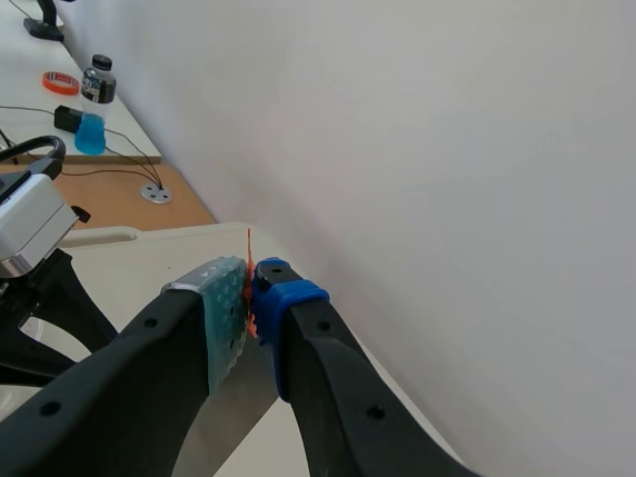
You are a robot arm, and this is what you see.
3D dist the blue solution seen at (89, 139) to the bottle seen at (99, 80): 15.7cm
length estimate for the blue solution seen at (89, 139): 9.4cm
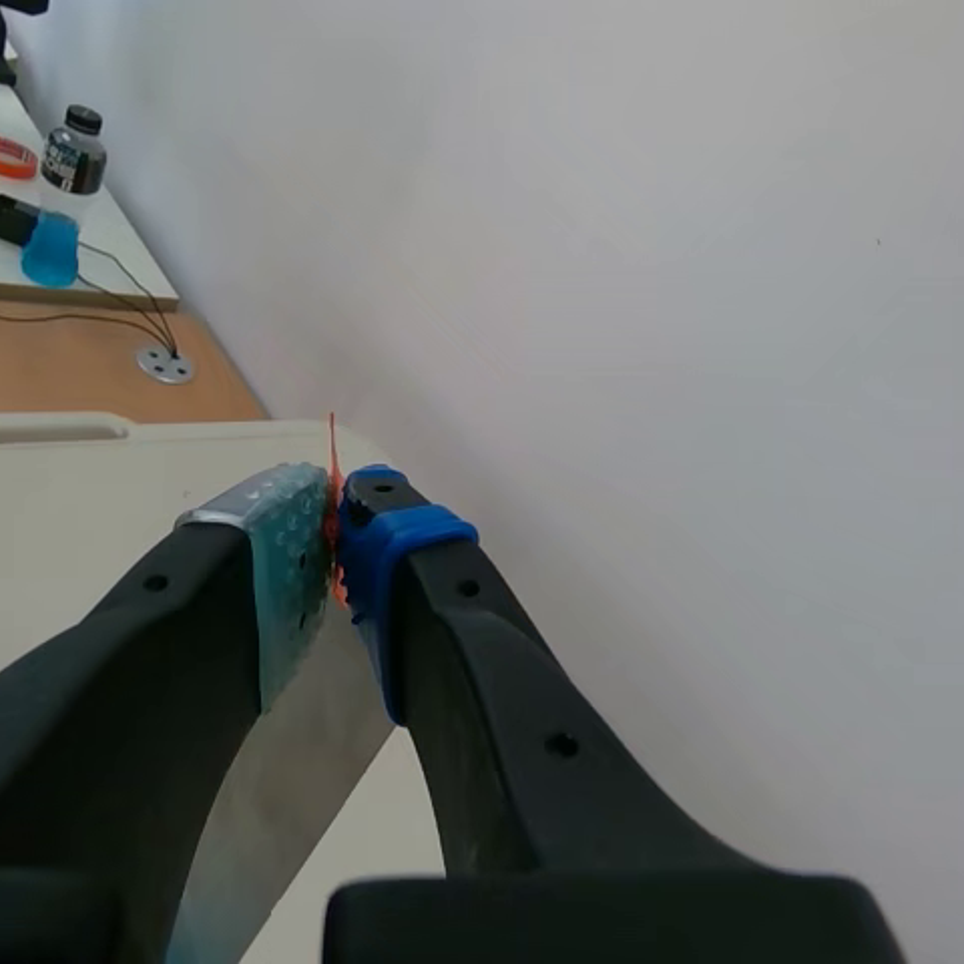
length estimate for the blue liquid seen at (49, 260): 8.9cm
